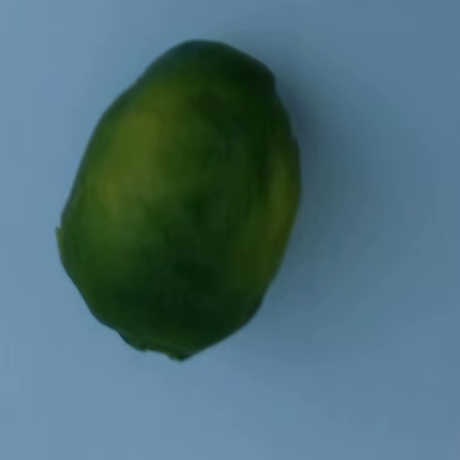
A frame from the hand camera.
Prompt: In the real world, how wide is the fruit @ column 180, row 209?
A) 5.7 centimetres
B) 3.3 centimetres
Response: A

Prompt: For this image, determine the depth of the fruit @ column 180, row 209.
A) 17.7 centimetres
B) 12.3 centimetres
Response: A

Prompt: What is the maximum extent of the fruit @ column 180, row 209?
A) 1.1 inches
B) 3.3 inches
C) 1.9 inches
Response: B

